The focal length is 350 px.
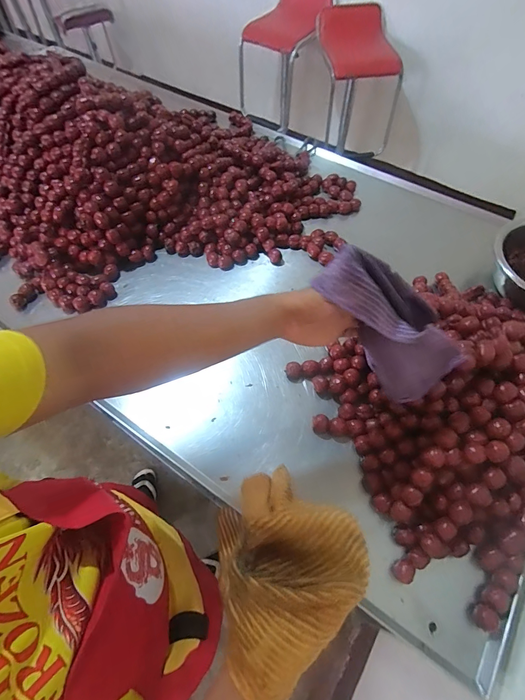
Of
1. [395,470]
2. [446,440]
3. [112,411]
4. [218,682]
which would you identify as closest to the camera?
[218,682]

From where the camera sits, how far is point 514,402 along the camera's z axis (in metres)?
0.599

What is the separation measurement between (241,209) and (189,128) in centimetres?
31.2

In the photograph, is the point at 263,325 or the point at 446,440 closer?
the point at 263,325

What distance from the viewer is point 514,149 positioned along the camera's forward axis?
2087 millimetres

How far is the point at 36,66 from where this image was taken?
1.027 metres

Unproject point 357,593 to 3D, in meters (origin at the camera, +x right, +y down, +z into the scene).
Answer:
(0.091, 0.233, 0.330)

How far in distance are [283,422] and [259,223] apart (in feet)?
1.814

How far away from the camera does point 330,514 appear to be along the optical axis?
39.2 cm

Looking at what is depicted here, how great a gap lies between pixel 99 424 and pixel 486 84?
2696 millimetres

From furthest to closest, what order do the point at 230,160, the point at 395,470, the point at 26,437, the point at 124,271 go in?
the point at 26,437, the point at 230,160, the point at 124,271, the point at 395,470

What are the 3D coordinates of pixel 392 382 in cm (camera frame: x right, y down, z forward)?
(19.7, 5.0, 53.2)

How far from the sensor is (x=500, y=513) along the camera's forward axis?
58.3 cm

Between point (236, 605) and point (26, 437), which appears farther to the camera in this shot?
point (26, 437)

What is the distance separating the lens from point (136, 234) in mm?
963

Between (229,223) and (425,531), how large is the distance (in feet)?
2.765

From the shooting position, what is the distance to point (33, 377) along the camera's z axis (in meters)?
0.315

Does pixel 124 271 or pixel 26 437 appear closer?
pixel 124 271

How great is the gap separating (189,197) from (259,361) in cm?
54.2

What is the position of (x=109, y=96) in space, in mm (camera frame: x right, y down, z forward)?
(-416, -687, 984)

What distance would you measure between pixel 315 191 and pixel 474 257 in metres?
0.531

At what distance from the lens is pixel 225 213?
991 mm

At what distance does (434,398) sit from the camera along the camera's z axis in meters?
0.614
